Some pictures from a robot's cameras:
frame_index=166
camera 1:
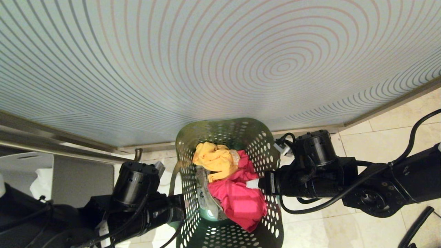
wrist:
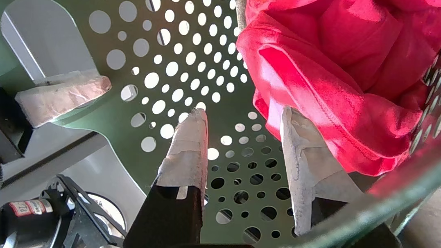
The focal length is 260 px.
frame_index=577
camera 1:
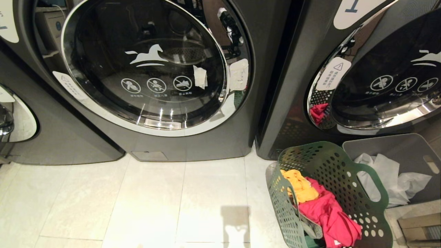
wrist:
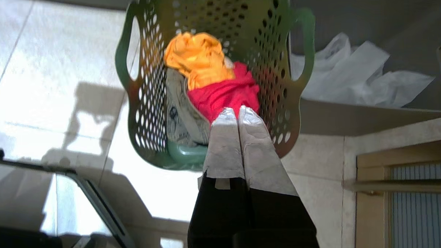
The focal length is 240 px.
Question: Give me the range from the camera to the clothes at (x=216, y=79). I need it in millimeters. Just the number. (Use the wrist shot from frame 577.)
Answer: 575

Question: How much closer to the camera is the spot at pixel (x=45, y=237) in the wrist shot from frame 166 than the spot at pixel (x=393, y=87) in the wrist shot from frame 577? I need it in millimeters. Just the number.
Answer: 82

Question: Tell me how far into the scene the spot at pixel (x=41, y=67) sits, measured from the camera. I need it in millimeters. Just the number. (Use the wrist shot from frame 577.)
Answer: 681

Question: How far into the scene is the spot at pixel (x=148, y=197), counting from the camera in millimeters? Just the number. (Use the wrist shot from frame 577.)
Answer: 596

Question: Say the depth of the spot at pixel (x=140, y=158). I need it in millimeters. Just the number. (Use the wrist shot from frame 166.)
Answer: 337

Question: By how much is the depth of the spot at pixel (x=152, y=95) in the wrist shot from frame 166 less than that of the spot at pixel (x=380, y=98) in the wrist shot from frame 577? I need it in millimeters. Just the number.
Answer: 227

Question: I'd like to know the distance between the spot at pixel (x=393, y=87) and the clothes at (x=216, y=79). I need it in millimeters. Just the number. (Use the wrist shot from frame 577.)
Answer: 407

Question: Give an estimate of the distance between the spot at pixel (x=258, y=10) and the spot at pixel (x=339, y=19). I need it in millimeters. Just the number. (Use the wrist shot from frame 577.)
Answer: 206

